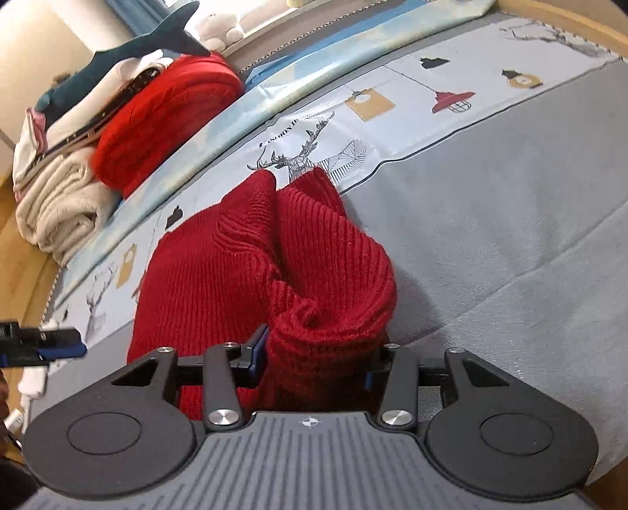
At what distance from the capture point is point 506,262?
0.663ft

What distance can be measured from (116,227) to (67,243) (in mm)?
462

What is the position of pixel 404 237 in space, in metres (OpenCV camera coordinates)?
(0.086, -0.025, 0.267)

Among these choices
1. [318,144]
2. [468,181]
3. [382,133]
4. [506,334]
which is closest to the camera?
[506,334]

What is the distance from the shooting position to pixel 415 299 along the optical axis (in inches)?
9.09

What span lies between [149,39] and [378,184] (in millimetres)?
1004

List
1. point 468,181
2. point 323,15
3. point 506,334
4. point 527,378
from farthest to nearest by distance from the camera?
point 323,15 > point 468,181 > point 506,334 > point 527,378

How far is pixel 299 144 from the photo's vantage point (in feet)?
1.520

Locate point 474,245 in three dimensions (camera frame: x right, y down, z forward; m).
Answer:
(0.138, -0.016, 0.225)

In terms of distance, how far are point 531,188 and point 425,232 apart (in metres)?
0.120

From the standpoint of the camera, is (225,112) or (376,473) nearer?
(376,473)

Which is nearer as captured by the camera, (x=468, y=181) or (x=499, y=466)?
(x=499, y=466)

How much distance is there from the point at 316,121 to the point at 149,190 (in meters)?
0.587

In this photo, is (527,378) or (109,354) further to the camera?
(109,354)

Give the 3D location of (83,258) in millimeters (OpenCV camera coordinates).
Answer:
(-886, -21, 881)

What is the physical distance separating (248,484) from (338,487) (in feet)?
0.050

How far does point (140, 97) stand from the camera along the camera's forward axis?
697 mm

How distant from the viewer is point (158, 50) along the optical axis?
72.5 centimetres

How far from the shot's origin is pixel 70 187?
0.814 meters

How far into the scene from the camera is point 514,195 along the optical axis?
22.5cm

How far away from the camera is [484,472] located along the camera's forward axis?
36 mm

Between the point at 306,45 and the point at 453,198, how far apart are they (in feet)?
3.114

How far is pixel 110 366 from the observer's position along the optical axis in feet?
1.400
